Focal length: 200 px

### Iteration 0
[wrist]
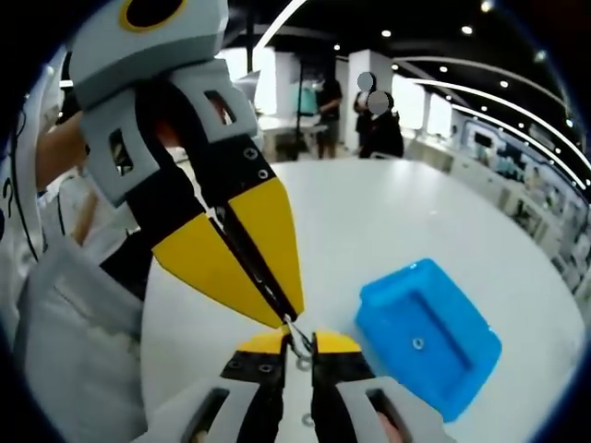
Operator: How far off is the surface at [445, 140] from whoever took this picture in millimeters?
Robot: Maybe 3272 mm.

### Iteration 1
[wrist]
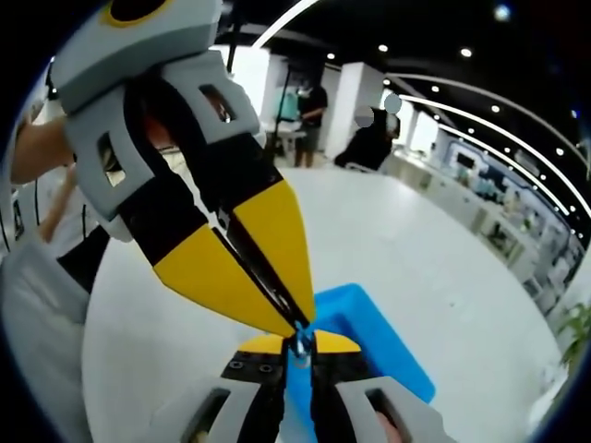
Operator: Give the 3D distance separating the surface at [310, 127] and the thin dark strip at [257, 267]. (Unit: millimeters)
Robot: I get 2355 mm.
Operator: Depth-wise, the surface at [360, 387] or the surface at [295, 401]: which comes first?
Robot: Looks like the surface at [360, 387].

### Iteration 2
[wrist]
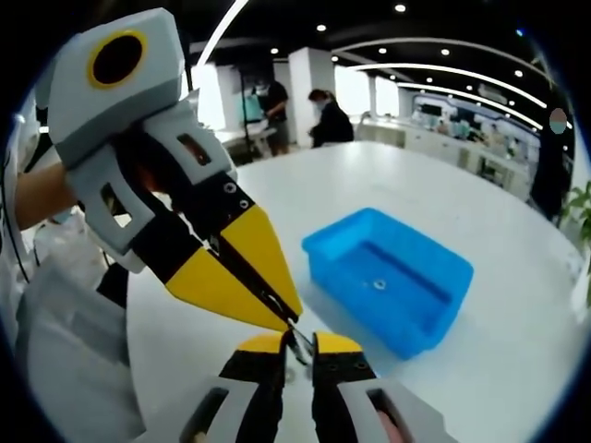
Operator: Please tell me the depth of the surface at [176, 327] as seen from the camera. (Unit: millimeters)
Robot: 184 mm from the camera.
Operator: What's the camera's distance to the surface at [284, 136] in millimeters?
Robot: 2245 mm from the camera.
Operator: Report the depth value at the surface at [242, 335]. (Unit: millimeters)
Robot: 182 mm or so.
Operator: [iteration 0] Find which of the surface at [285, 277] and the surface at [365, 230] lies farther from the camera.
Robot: The more distant is the surface at [365, 230].
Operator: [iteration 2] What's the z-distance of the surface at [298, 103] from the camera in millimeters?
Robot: Looks like 3187 mm.
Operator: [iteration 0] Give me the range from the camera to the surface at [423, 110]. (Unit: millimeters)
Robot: Depth: 3366 mm.
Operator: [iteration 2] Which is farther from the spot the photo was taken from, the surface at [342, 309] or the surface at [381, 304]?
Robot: That's the surface at [342, 309].
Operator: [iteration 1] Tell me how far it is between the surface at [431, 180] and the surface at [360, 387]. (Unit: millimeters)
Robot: ~2693 mm
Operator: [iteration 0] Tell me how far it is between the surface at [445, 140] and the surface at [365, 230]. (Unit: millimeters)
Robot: approx 5030 mm
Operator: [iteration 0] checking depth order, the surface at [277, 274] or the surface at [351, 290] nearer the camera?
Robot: The surface at [277, 274].
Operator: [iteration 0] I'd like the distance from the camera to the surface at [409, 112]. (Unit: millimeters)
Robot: Around 3366 mm.
